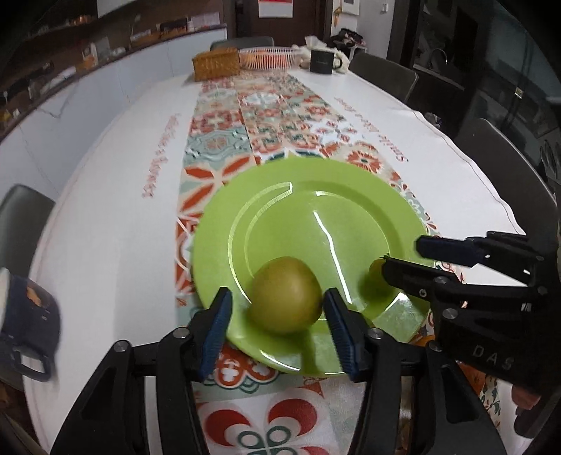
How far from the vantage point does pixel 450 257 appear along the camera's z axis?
0.11 metres

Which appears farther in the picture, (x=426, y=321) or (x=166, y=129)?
(x=166, y=129)

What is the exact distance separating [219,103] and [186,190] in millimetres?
304

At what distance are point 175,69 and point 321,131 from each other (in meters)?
1.69

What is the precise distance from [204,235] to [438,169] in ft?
1.24

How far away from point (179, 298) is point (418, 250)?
0.20m

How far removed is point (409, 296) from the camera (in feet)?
0.49

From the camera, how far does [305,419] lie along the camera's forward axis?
0.11 metres

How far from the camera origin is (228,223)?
0.19 metres

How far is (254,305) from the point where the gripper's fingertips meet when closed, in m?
0.02

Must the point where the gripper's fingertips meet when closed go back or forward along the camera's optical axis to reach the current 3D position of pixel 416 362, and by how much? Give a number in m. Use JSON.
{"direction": "back", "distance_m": 0.070}

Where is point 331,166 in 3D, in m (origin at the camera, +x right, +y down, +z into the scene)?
(0.062, -0.083, 0.234)

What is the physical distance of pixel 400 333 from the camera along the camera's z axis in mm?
132

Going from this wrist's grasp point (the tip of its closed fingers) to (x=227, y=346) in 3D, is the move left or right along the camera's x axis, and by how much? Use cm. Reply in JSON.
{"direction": "left", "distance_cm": 3.8}

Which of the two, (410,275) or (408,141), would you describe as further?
(408,141)

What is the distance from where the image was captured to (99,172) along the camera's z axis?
281 mm

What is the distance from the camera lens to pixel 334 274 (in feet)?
0.58

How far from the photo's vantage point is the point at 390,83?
0.53 m

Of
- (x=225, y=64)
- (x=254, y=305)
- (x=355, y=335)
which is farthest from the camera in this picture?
(x=225, y=64)

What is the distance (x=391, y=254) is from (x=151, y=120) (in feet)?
1.75

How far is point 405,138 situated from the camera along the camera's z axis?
337 millimetres

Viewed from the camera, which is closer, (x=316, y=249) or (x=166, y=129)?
(x=316, y=249)

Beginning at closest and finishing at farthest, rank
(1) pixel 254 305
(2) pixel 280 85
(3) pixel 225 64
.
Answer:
(1) pixel 254 305, (2) pixel 280 85, (3) pixel 225 64

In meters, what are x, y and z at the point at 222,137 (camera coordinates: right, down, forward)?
(-0.089, -0.161, 0.311)

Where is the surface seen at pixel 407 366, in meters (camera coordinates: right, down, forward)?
(0.050, 0.050, 0.061)

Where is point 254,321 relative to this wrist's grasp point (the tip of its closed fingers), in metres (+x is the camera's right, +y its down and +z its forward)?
(-0.016, 0.023, 0.011)

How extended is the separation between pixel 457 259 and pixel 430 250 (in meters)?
0.02
